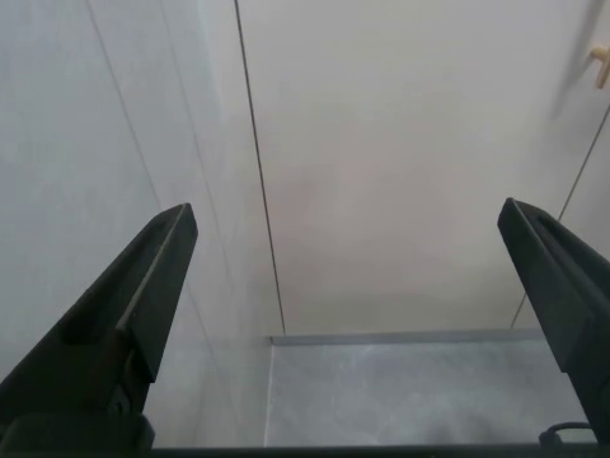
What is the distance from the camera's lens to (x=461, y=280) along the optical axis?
0.63 meters

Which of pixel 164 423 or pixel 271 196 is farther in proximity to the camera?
pixel 271 196

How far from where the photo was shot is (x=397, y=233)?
573mm

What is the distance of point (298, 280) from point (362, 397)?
360 mm

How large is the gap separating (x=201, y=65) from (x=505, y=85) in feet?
1.03

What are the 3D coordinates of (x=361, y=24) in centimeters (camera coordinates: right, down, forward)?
(5.4, -19.5, 39.5)

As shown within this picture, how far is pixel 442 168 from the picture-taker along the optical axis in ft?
1.65

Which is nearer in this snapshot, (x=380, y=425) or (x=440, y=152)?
(x=440, y=152)

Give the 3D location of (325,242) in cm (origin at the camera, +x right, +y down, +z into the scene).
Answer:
(3.0, 1.9, 58.1)

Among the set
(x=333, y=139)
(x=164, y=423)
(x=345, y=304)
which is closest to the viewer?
(x=164, y=423)

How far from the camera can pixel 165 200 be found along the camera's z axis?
0.34 meters

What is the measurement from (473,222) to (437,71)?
222mm

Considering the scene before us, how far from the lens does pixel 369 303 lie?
667mm

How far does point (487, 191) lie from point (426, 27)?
8.87 inches

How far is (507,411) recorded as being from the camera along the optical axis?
0.80 metres

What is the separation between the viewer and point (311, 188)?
0.52 m

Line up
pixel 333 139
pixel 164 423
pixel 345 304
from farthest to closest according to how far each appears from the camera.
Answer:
pixel 345 304, pixel 333 139, pixel 164 423

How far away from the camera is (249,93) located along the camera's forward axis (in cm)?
44.1

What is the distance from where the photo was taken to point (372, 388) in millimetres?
844

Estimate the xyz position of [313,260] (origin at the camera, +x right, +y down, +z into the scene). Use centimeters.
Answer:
(1.2, 4.5, 60.0)

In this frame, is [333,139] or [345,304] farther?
[345,304]

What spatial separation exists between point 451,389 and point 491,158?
1.794 ft

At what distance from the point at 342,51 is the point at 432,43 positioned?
89 mm
